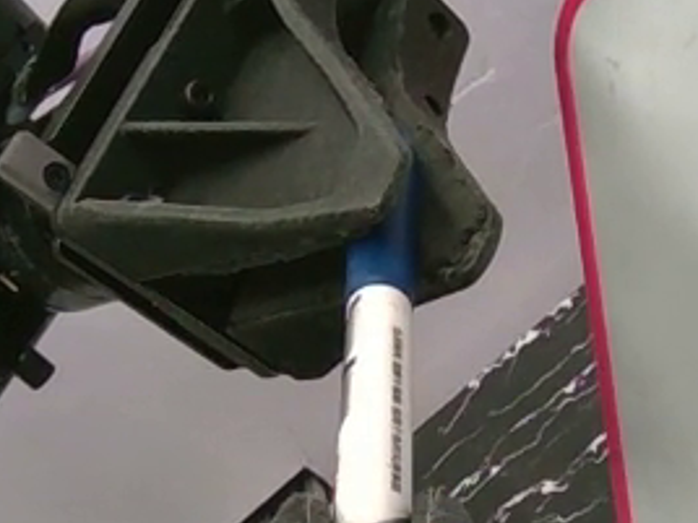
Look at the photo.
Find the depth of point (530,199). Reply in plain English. Point (530,199) lies at roughly 0.792 m from the camera.
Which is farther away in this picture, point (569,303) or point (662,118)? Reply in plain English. Ranking point (569,303) and point (662,118) by depth, the farther comes out as point (569,303).
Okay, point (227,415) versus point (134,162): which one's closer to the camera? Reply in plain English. Depth-wise, of point (227,415) and point (134,162), the nearer is point (134,162).
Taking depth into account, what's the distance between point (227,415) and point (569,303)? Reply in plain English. The straight-line distance between point (227,415) and point (569,303) is 0.259 m.
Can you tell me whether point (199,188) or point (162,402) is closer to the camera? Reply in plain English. Of point (199,188) and point (162,402), the one in front from the camera's view is point (199,188).
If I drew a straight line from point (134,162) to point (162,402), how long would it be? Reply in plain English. The actual distance between point (134,162) and point (162,402) is close to 0.602 m.
